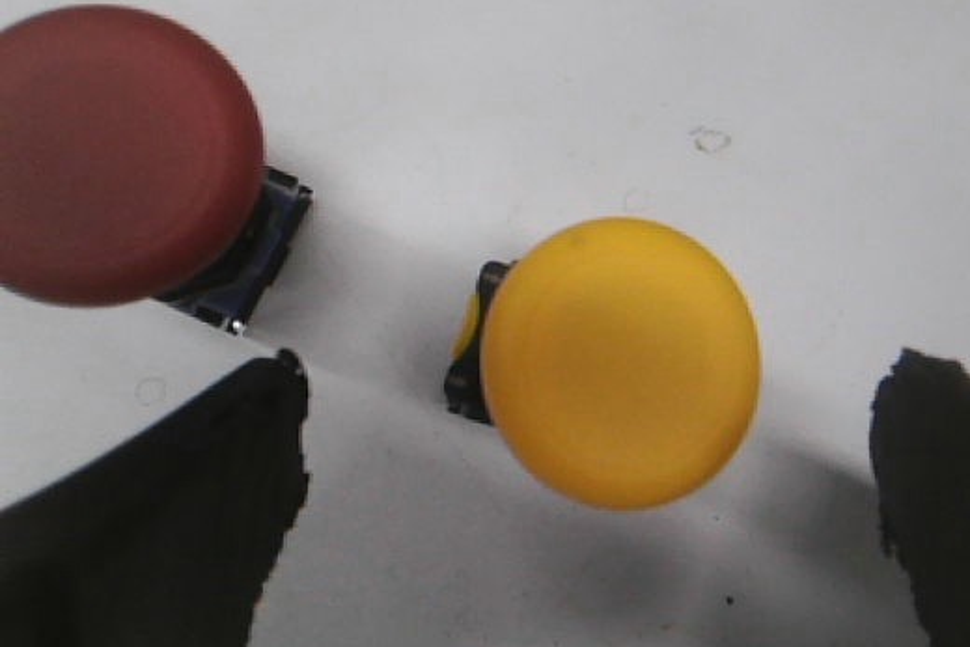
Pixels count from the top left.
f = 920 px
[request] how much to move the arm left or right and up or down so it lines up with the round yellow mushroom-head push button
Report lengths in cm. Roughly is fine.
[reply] About 0 cm to the right and 1 cm up.
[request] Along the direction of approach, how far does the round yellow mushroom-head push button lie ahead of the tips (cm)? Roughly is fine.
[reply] 1 cm in the pointing direction.
